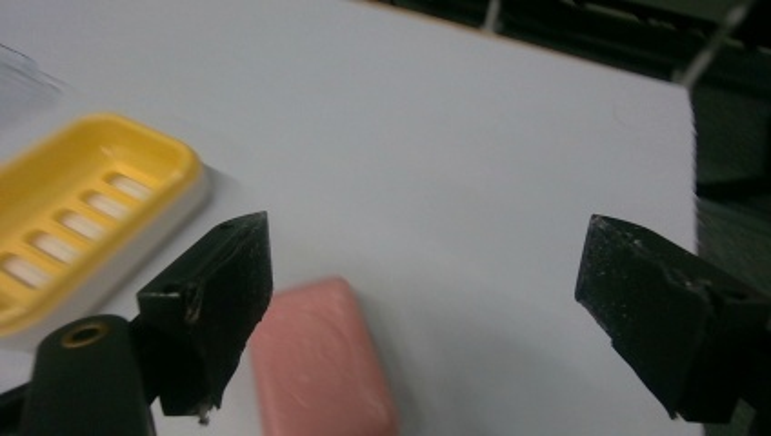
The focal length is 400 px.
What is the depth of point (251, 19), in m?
0.40
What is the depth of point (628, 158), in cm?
30.1
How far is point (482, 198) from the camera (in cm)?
26.9
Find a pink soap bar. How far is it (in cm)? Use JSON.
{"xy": [322, 387], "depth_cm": 16.1}
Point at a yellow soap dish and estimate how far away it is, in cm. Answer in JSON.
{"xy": [102, 188], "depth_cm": 24.4}
